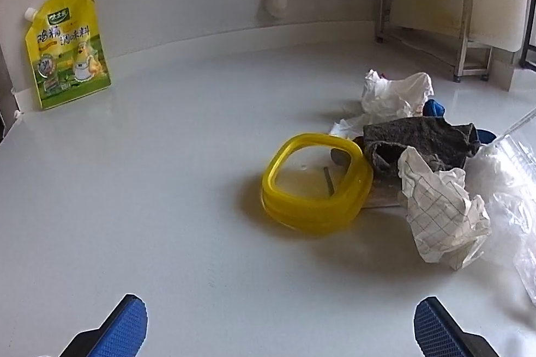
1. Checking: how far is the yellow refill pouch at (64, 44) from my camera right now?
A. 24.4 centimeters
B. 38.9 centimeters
B.
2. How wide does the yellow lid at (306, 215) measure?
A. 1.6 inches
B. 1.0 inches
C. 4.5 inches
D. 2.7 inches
D.
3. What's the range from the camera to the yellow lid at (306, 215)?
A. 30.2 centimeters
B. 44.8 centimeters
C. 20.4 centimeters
C.
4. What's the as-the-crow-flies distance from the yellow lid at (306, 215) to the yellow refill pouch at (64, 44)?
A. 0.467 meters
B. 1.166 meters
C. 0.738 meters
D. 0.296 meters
A.
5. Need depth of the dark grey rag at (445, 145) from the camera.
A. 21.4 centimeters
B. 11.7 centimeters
A.
